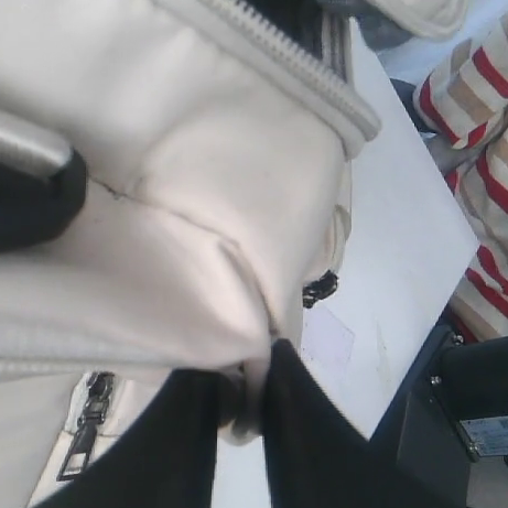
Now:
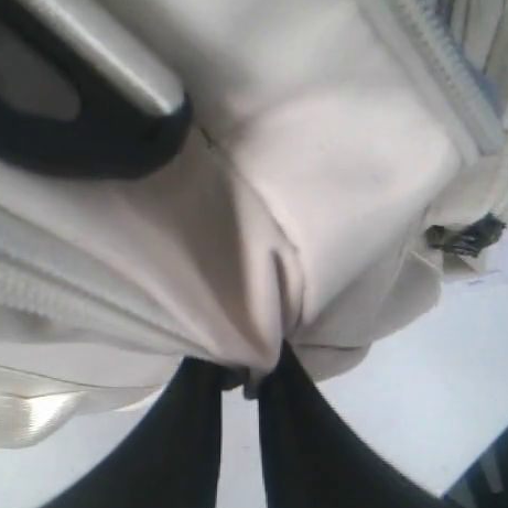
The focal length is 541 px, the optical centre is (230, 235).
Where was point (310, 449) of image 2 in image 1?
on the gripper
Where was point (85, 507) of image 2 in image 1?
on the gripper
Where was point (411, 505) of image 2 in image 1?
on the gripper
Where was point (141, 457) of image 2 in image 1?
on the gripper
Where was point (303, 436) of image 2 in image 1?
on the gripper
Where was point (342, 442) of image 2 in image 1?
on the gripper
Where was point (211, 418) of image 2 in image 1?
on the gripper
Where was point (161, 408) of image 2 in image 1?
on the gripper
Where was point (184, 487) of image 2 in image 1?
on the gripper
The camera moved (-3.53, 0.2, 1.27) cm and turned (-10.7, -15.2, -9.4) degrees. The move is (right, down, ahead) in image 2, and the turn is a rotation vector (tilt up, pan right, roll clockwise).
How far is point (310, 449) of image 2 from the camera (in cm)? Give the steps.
Same point in image 1: it moves with the camera, so can't triangulate
Estimated depth: about 7.6 cm
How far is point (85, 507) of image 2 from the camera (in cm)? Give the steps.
Same point in image 1: it moves with the camera, so can't triangulate
Estimated depth: about 6.2 cm
